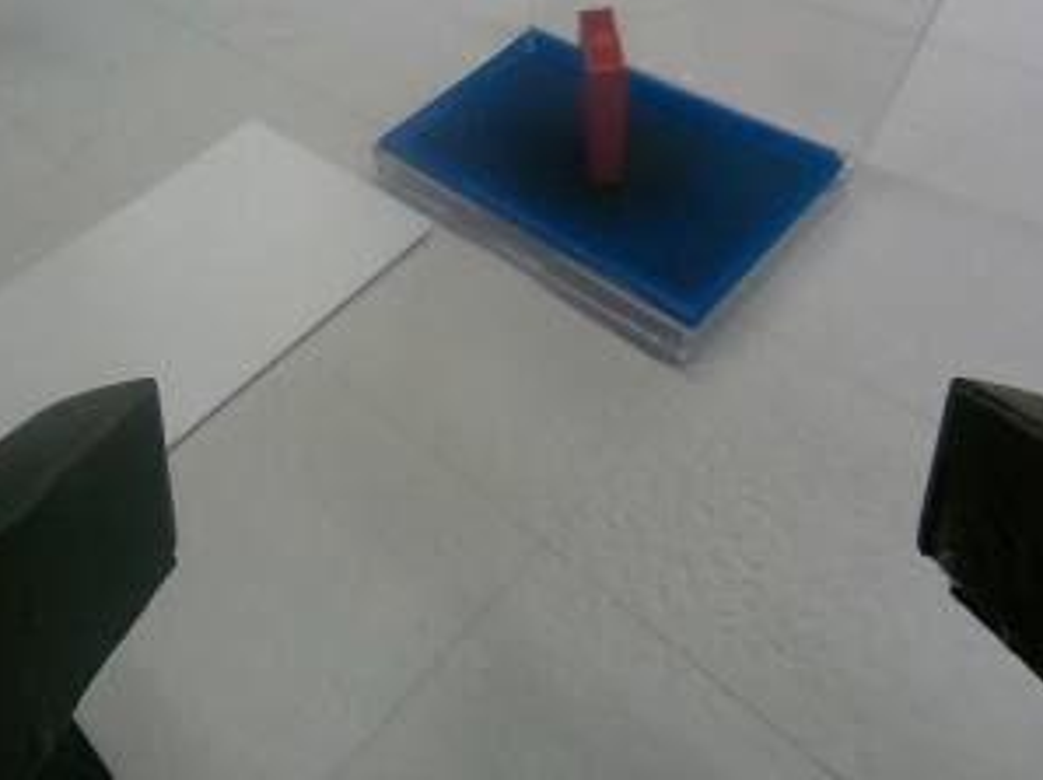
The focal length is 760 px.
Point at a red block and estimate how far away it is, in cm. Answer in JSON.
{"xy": [603, 89], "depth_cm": 21.6}
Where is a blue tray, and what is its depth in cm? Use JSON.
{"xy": [670, 232], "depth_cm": 23.0}
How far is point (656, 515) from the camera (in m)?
0.195
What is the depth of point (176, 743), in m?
0.177
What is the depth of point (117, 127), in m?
0.326
